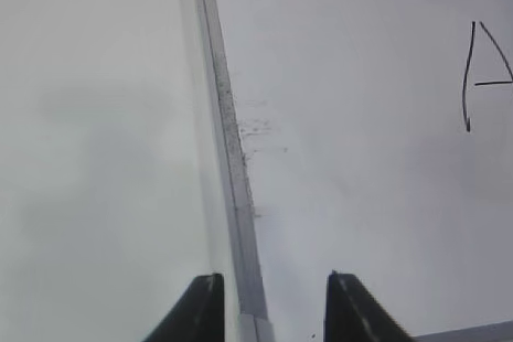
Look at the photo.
> Homework: given the wrist camera view, must the robot's hand move up or down to point directly at the thin black stroke seen at (482, 25)? Reply in plain English.
For pointing at the thin black stroke seen at (482, 25), the required shift in the wrist image is up.
> Measured only along the gripper's pointing direction, how far away from the fingertips is the thin black stroke seen at (482, 25) in inches? Reply in plain English.
The approach depth from the fingertips to the thin black stroke seen at (482, 25) is about 15.4 inches.
> On which side, left or right, of the fingers is the thin black stroke seen at (482, 25)? Reply in plain English.
The lateral correction needed for the thin black stroke seen at (482, 25) is to the right.
